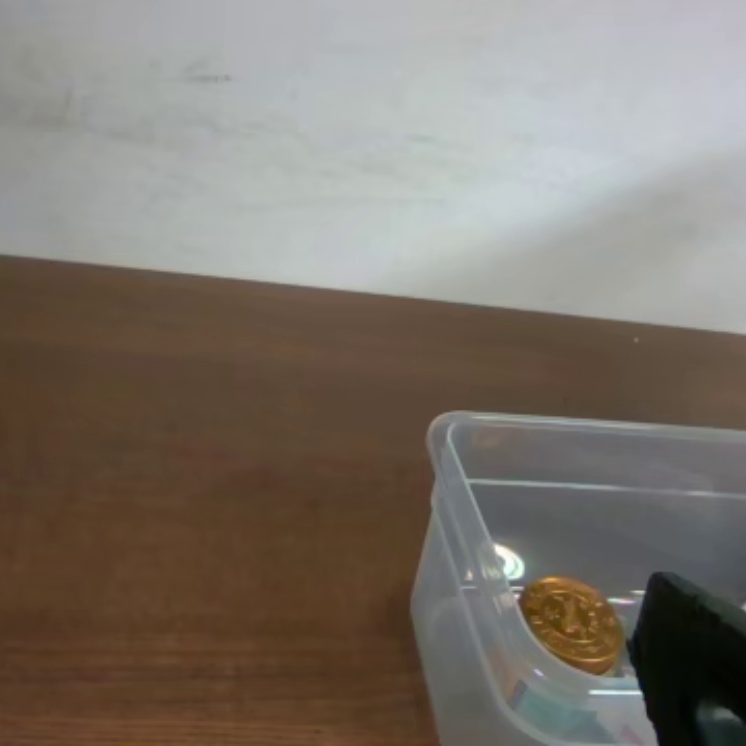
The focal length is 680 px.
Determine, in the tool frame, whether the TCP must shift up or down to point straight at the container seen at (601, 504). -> down
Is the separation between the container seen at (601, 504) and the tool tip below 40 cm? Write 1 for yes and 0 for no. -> 1
